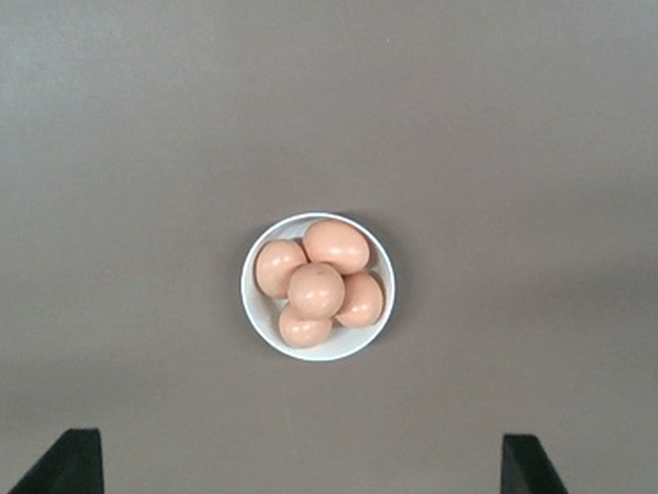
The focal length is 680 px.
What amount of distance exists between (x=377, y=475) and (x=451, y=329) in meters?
0.150

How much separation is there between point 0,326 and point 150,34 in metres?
0.284

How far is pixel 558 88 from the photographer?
1.733ft

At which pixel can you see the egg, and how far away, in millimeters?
(315, 290), 508 millimeters

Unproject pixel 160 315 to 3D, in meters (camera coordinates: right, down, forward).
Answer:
(-0.143, 0.058, 0.592)

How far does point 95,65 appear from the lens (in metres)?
0.543

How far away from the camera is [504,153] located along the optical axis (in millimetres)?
543

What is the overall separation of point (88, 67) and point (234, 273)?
0.204 meters

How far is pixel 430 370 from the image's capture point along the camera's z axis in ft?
1.939

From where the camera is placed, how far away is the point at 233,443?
61.7 centimetres

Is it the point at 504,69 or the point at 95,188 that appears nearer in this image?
the point at 504,69

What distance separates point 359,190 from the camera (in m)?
0.557

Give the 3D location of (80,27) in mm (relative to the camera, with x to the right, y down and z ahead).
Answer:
(-198, -175, 536)

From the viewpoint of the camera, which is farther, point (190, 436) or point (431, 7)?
point (190, 436)

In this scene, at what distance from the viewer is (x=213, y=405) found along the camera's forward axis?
2.000ft

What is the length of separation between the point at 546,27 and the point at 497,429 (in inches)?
13.51

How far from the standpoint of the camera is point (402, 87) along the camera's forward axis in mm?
535

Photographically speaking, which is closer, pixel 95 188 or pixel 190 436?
pixel 95 188
